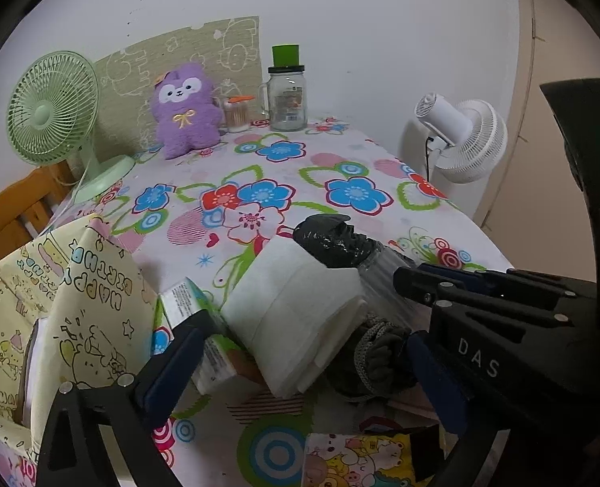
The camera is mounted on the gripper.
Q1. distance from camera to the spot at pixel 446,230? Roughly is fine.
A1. 24cm

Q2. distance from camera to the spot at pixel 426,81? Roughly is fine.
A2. 59cm

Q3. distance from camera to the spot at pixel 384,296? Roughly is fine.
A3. 15cm

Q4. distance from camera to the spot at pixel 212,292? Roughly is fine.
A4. 19cm

